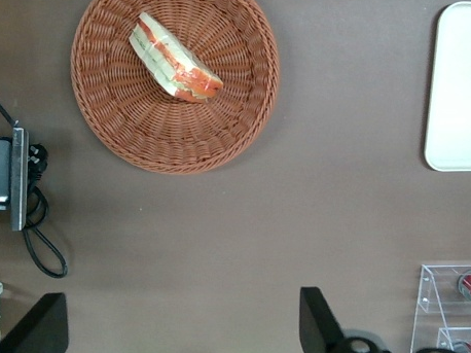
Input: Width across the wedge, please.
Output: 57 millimetres
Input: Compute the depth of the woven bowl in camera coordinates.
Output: 599 millimetres
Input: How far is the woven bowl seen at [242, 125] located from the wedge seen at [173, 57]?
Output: 153 millimetres
